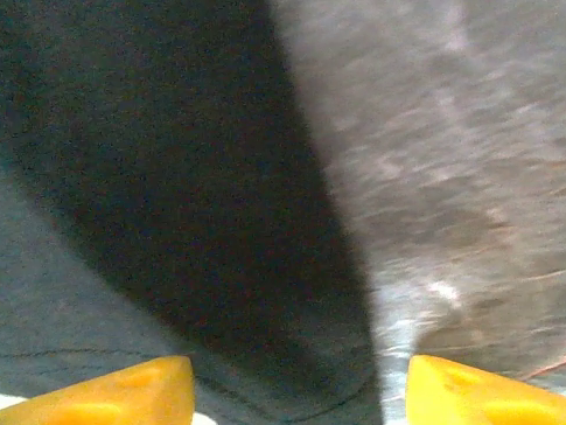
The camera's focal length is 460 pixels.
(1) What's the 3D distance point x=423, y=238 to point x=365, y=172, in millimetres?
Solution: 15 mm.
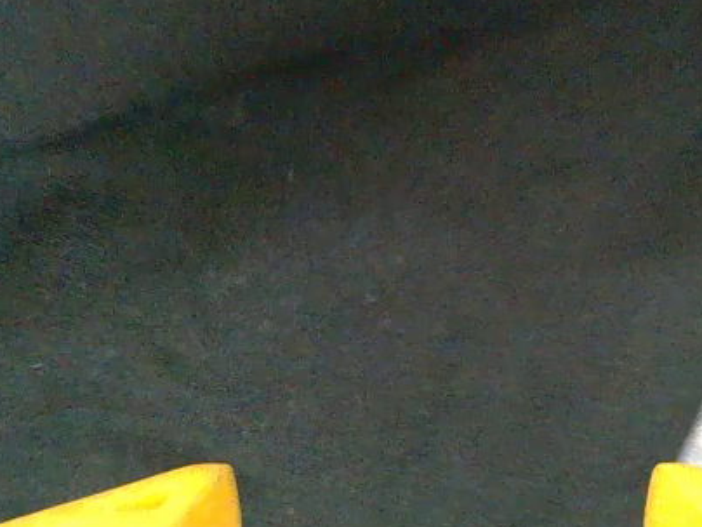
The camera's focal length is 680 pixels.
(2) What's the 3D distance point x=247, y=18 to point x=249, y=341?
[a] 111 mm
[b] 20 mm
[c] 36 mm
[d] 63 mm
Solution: d
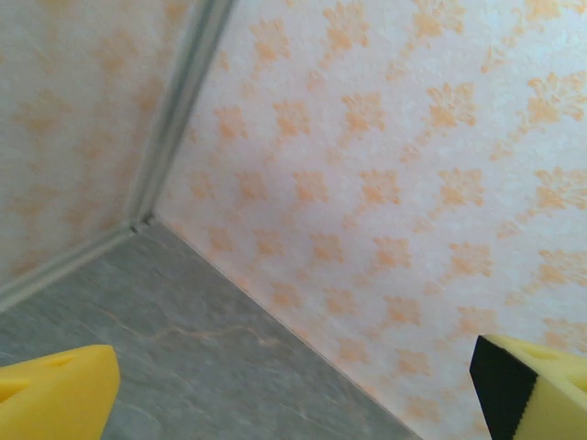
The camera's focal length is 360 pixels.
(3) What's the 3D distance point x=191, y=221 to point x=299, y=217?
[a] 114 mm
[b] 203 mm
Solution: b
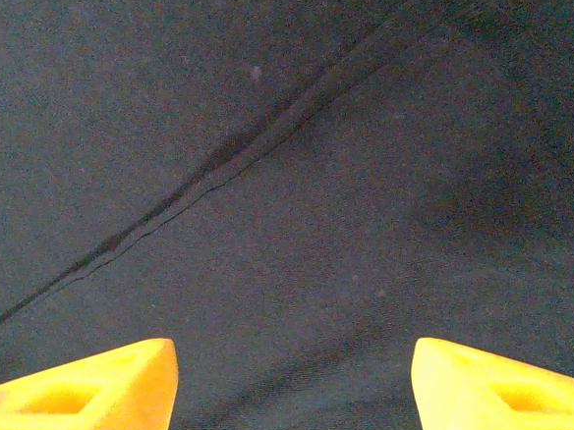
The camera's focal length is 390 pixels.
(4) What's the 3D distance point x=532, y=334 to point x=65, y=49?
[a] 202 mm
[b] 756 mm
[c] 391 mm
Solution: a
